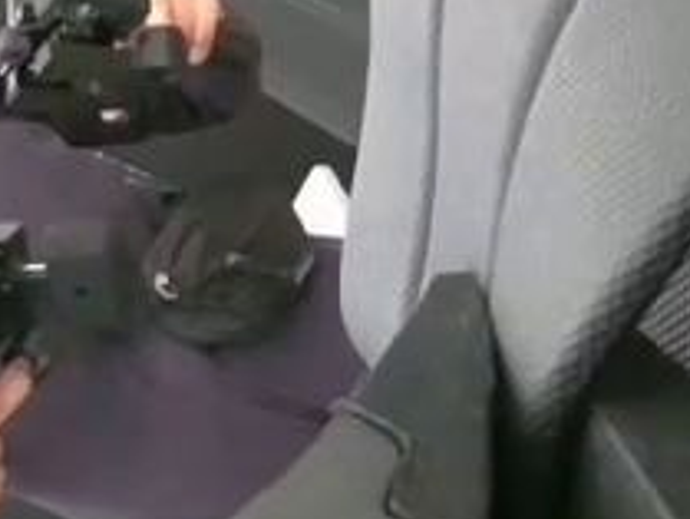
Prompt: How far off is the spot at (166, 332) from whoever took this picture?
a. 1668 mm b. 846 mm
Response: b.

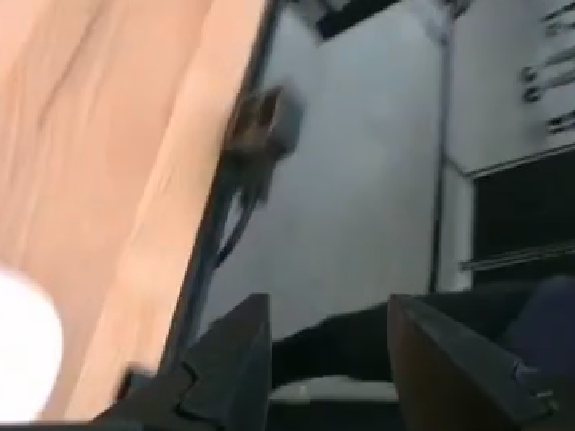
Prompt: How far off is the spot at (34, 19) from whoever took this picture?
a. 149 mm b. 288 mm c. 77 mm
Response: b.

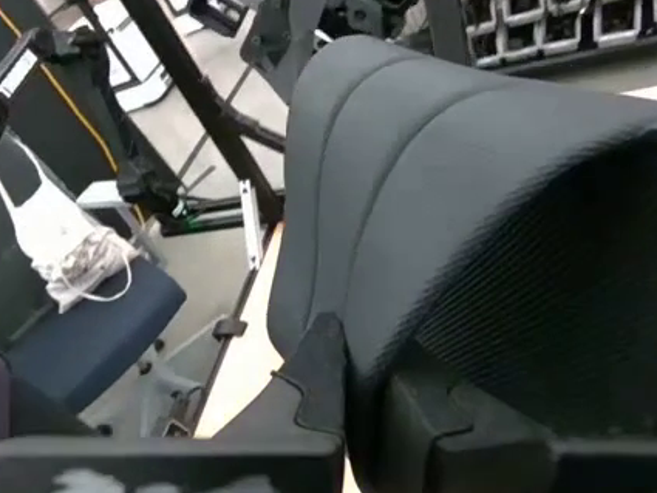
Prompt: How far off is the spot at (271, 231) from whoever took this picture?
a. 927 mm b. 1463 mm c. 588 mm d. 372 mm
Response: a.

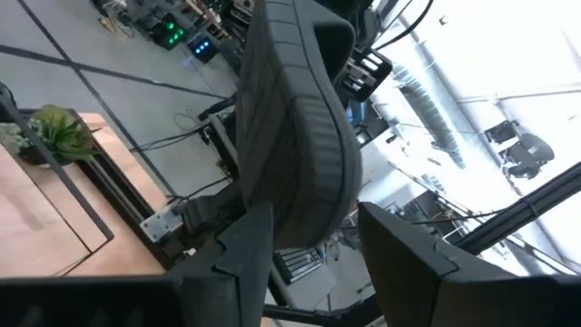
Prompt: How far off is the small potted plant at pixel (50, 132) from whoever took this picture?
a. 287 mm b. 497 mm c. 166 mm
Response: b.

